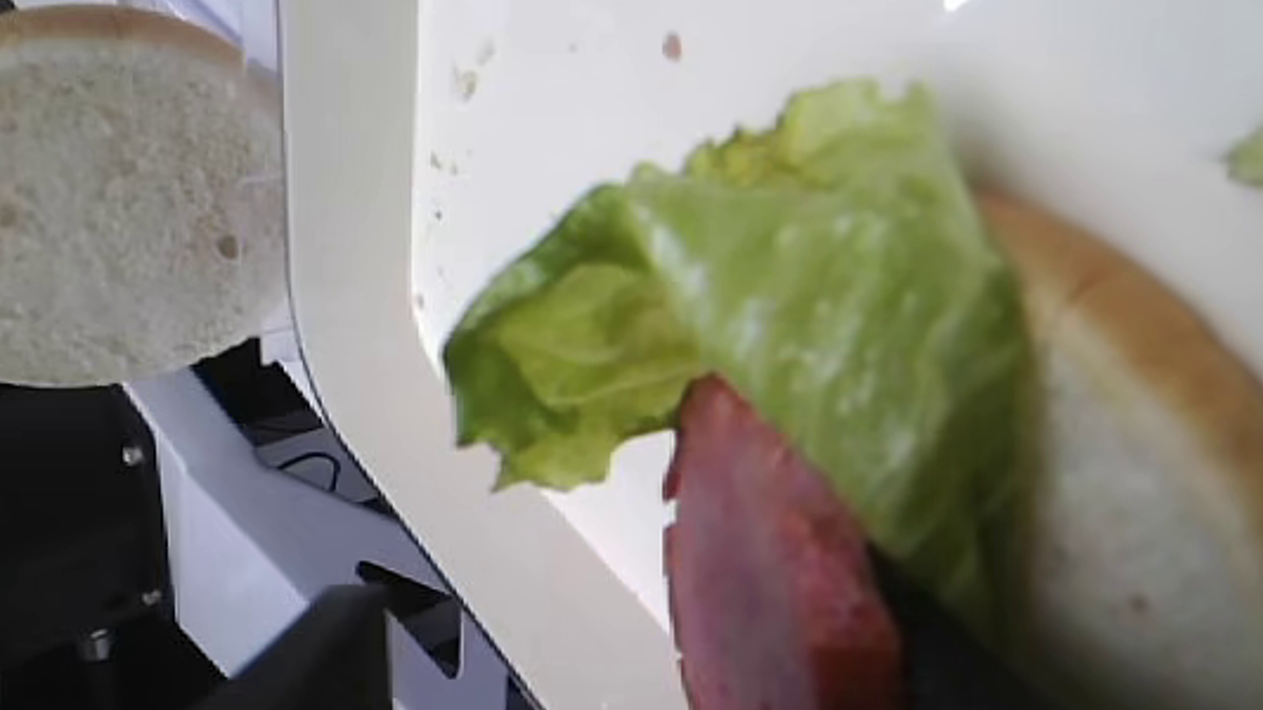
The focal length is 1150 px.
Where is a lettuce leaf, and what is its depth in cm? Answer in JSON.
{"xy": [788, 325], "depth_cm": 10.4}
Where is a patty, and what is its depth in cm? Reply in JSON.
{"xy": [779, 704], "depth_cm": 11.2}
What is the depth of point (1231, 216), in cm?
10.5
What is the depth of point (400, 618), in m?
0.433
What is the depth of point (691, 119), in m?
0.163
